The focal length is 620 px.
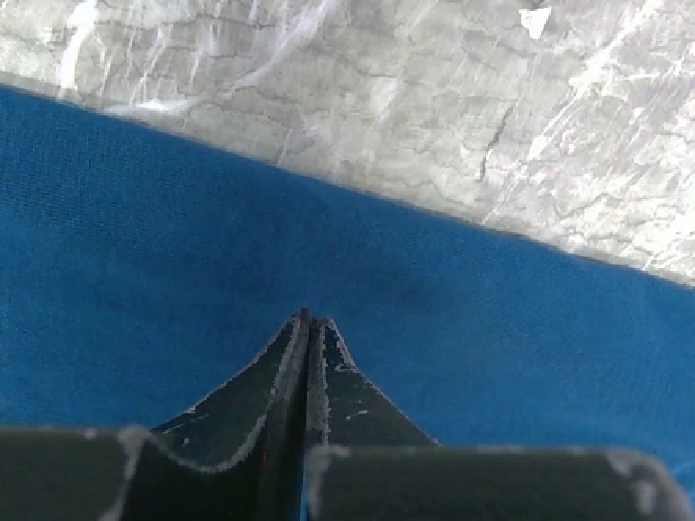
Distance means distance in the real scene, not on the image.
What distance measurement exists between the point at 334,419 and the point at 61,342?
0.09m

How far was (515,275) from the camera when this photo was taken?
0.19m

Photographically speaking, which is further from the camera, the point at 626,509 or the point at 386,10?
the point at 386,10

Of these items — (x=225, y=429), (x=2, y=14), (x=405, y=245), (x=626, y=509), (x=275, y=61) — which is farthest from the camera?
(x=405, y=245)

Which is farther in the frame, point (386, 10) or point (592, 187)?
point (592, 187)

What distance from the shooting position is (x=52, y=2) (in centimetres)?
11.9

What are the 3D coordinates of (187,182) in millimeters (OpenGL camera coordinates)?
(-37, 18, -141)

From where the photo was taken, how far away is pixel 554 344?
0.695ft

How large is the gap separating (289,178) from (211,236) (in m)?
0.02

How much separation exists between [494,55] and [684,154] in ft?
0.29

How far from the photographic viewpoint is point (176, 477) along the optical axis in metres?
0.04

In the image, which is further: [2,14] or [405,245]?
[405,245]

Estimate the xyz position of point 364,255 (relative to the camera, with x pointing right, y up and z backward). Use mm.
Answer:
(5, 2, -168)

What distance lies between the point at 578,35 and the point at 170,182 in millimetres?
117

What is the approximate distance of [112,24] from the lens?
0.12 meters

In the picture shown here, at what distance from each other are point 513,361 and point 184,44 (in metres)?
0.14

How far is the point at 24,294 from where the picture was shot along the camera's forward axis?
0.14 metres

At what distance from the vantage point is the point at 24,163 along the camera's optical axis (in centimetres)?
12.6

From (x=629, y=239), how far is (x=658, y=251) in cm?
1.7

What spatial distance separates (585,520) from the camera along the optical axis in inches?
1.22

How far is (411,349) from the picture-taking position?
0.19m

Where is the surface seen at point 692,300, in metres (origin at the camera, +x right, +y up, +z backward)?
(0.133, -0.015, -0.238)

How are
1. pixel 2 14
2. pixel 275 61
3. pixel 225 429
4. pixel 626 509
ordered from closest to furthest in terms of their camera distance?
pixel 626 509
pixel 225 429
pixel 2 14
pixel 275 61
